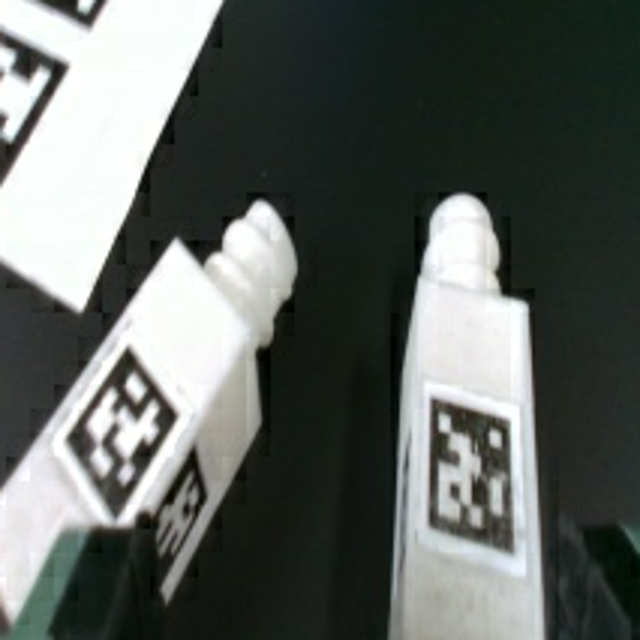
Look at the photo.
Q: Does the photo show a leg? True or false?
A: true
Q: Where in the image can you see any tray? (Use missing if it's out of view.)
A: missing
Q: How far would I have to move to get from the spot at pixel (x=184, y=211) to the spot at pixel (x=34, y=356) in a straight line? Report lengths in cm. A rough figure will do. Leave out the unit.
A: 6
Q: Calculate the distance from the spot at pixel (x=350, y=545) to the marker board at pixel (x=73, y=127). Report lengths in cm. A rough figure will do. Leave out the unit. (Use missing if it's out of view.)
A: 15
